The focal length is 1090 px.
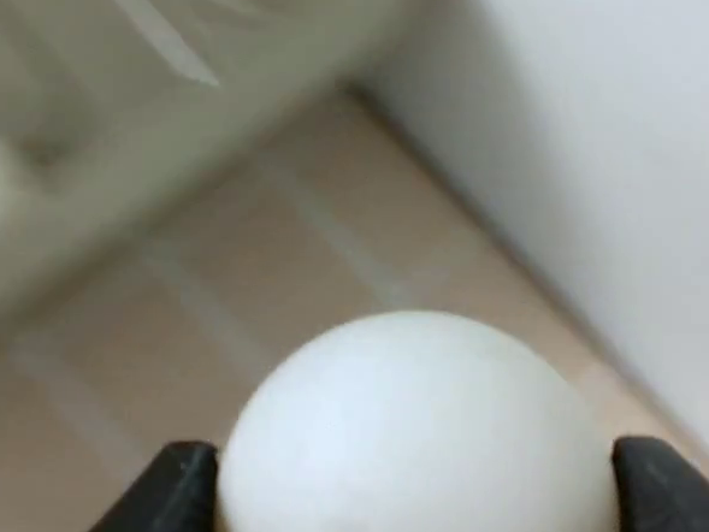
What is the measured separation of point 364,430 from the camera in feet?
0.320

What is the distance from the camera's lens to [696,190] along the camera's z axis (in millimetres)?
205

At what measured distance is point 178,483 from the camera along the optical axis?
10.5 centimetres

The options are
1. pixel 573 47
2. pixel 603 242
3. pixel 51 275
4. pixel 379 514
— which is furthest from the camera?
pixel 603 242

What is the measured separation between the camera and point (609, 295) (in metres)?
0.262

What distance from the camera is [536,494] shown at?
0.097 metres

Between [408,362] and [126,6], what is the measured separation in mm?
217

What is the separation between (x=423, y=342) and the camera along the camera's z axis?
0.106 meters

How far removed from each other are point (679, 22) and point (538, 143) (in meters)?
0.068

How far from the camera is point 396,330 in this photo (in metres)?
0.108

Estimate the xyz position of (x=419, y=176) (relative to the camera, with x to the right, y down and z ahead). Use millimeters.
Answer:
(17, -23, 283)

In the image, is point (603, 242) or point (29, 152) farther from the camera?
point (29, 152)

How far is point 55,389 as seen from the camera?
0.847ft

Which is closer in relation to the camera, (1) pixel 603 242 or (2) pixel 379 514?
(2) pixel 379 514

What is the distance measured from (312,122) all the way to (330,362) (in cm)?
18.7

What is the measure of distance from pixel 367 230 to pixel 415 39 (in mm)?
50

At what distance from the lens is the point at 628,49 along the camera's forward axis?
0.193 metres

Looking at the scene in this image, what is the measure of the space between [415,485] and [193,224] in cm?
18.7

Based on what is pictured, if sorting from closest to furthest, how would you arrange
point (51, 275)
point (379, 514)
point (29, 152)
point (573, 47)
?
point (379, 514) → point (51, 275) → point (573, 47) → point (29, 152)

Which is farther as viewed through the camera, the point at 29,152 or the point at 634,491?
the point at 29,152

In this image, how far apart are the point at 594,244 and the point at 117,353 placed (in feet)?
0.379

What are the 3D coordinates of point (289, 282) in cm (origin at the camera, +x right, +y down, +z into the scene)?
(-1.6, 0.4, 27.1)

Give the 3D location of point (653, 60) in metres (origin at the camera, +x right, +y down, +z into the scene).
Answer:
(0.052, -0.036, 0.190)
